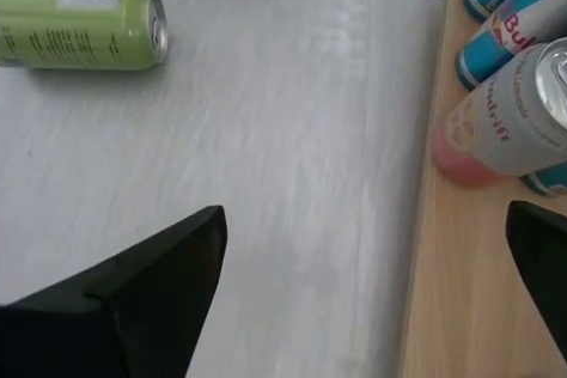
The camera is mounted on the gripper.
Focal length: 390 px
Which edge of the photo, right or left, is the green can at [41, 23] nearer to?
Left
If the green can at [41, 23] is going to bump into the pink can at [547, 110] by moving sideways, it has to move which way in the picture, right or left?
Right
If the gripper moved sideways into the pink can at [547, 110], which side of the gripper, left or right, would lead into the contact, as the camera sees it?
Right
